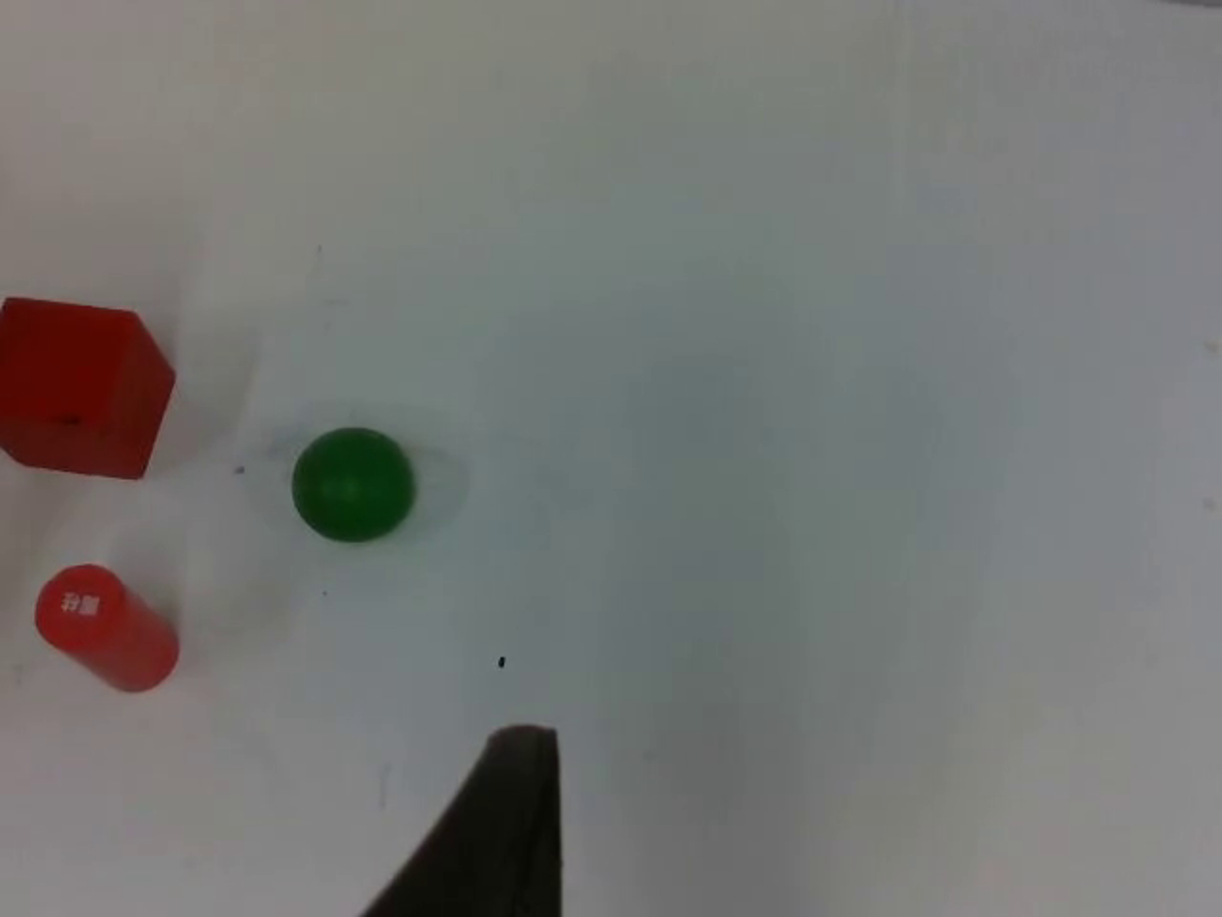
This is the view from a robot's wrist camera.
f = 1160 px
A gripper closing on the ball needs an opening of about 43 mm.
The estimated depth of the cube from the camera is 414 mm.
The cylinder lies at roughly 370 mm from the camera.
